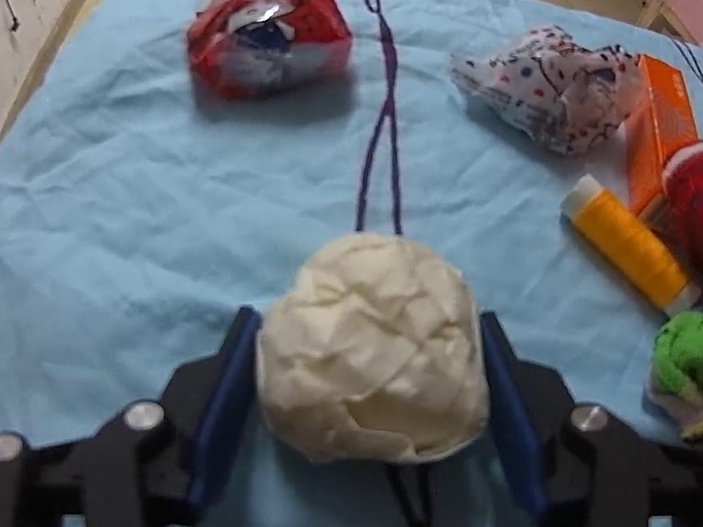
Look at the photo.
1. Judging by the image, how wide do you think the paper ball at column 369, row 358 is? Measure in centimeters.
4 cm
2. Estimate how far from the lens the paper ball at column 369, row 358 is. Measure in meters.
0.09 m
